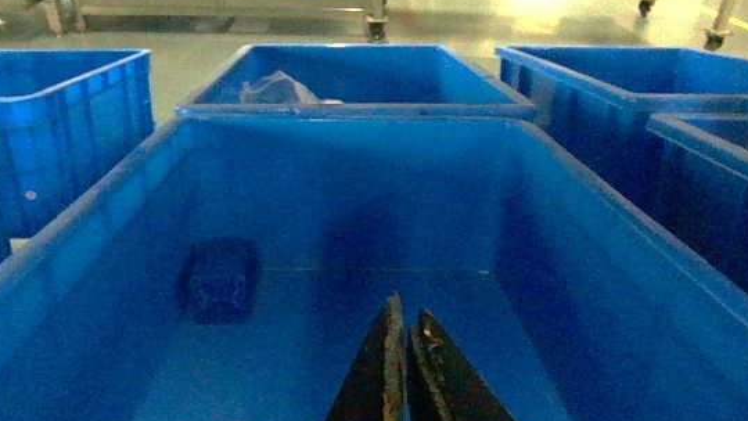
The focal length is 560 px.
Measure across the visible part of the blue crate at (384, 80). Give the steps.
True span ≈ 33.8 cm
Edges: (210, 79), (500, 82)
Apparent span = √((500 - 210)² + (82 - 79)²) = 290 px
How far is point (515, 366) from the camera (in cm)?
42.8
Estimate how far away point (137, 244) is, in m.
0.378
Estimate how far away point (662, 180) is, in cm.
51.2
